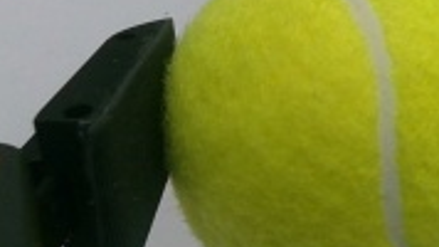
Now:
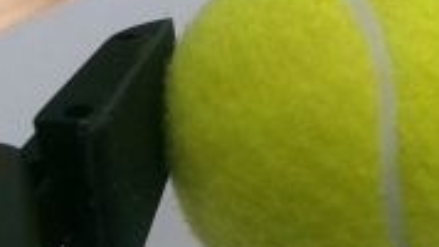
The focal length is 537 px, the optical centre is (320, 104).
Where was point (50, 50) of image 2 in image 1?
out of view
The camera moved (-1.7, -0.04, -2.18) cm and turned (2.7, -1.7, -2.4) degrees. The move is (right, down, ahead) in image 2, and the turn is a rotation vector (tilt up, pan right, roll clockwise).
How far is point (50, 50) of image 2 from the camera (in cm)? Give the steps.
In image 1: out of view, so can't triangulate
Estimated depth ≈ 32.8 cm
